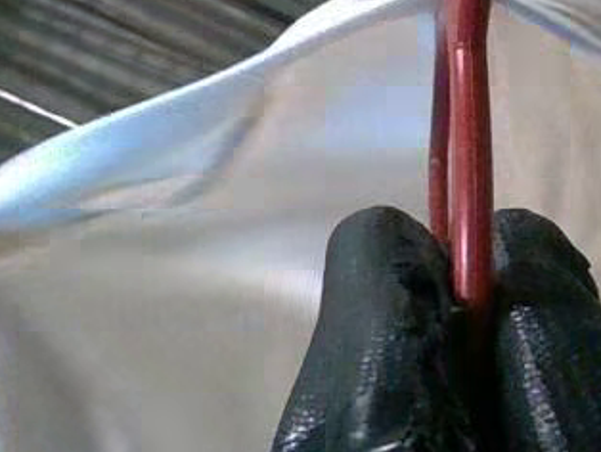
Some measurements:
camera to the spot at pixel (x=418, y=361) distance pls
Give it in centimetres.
6.3 centimetres

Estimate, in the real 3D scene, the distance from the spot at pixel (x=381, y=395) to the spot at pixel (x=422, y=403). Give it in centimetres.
0.3 centimetres

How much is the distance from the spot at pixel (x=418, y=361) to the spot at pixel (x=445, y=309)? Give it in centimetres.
0.7 centimetres

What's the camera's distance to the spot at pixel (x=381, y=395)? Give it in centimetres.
6.1 centimetres

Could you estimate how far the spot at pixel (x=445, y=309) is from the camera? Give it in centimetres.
6.9 centimetres

